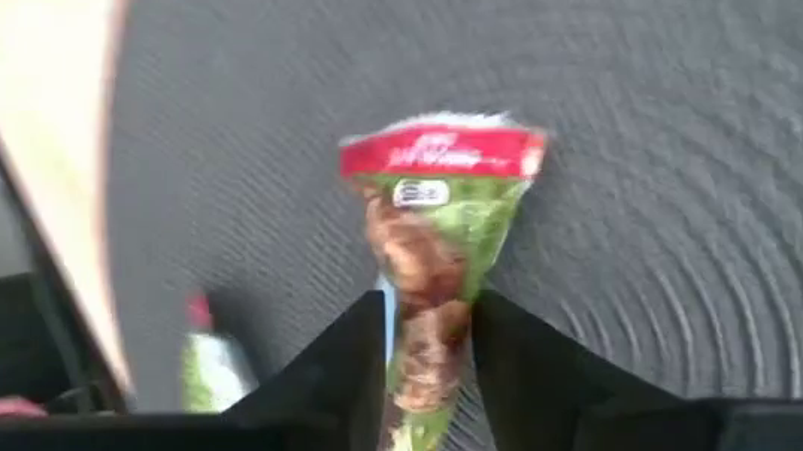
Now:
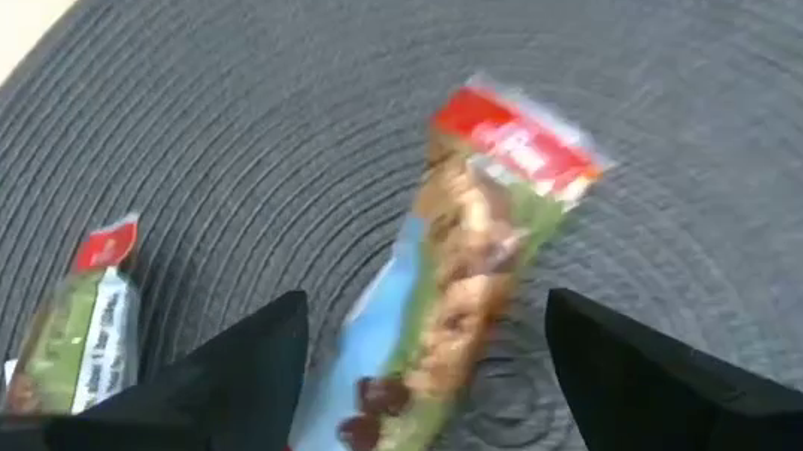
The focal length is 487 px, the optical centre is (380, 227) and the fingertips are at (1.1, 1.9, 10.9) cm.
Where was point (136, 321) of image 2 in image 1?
[244, 356]
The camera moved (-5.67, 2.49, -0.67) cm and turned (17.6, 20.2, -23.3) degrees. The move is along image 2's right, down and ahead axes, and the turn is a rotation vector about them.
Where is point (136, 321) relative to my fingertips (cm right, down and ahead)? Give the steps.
In image 1: (244, 356)
Lens distortion: small
With the camera's turn undone = (244, 356) rotated by (-17.6, -20.2, 23.3) degrees = (-103, 448)
Disparity in x = -103 − 136 = -239 px
Pixels from centre = -103 − 380 = -483 px
Depth = (focal length × move right − pixels from centre × move ahead) ÷ disparity = (487 × (-5.67) − (-483) × (-0.67)) ÷ (-239) = (-2761.29 − 323.61) ÷ (-239) = -3084.9 ÷ (-239) = 12.9 cm
Right of the camera = (x − centre x) × depth ÷ focal length = (136 − 380) × 12.9 ÷ 487 = -6.5 cm
Down from the camera = (y − centre y) × depth ÷ focal length = (321 − 227) × 12.9 ÷ 487 = 2.5 cm
Offset = (right, down, depth) − fingertips = (-6.5, 2.5, 12.9) − (1.1, 1.9, 10.9) = (-7.6, 0.6, 2.0) cm
Would the fingertips close on that exact spot? no
